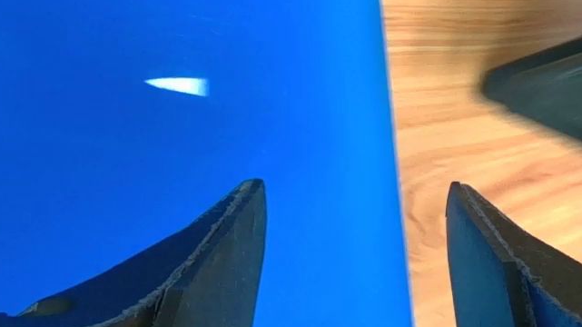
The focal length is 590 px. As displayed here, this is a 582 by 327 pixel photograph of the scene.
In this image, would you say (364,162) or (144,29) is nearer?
(144,29)

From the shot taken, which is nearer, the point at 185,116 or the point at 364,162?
the point at 185,116

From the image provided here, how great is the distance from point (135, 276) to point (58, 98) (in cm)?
8.1

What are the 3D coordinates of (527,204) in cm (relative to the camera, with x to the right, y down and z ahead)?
(11.3, 2.0, 27.2)

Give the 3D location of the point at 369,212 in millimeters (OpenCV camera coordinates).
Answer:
(30, 18, 222)

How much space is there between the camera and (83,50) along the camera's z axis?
15.5 cm

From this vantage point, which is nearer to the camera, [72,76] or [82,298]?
[82,298]

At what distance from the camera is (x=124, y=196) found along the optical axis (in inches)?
6.80

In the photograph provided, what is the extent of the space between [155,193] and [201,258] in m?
0.083

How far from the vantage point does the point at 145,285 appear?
8.7 cm

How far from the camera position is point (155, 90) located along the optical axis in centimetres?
16.8

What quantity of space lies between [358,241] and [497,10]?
107mm

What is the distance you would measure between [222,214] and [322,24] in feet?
0.294

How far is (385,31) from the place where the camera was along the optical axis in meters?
0.201

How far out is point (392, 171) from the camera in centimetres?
22.2

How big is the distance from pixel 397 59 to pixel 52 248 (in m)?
0.124

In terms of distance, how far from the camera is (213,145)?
0.182 m

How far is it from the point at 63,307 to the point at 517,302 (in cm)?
6.1

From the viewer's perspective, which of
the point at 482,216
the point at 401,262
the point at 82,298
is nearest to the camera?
the point at 82,298

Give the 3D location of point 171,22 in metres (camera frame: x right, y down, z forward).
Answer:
(-0.032, -0.039, 0.164)

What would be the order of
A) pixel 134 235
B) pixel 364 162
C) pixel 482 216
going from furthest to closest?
pixel 364 162, pixel 134 235, pixel 482 216

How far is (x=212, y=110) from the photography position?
0.584ft

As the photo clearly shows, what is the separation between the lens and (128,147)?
169 mm
